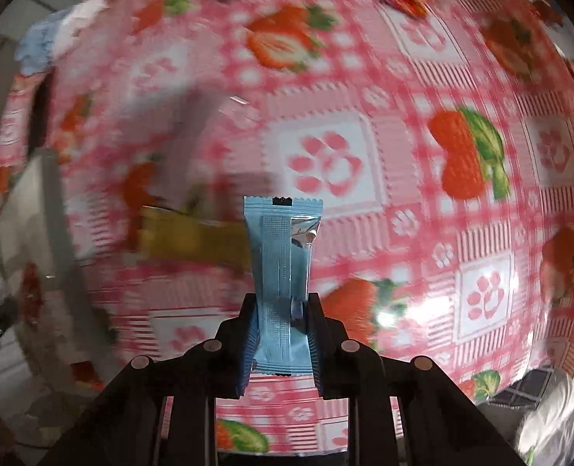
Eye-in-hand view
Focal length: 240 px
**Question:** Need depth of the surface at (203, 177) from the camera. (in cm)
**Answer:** approximately 17.8 centimeters

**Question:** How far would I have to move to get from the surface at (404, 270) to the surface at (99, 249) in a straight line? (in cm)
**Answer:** approximately 28.4 centimeters

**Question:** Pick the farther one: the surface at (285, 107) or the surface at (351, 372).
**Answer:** the surface at (285, 107)

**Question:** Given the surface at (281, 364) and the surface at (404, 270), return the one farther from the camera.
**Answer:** the surface at (404, 270)

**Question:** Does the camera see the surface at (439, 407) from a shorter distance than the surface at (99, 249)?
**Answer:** yes

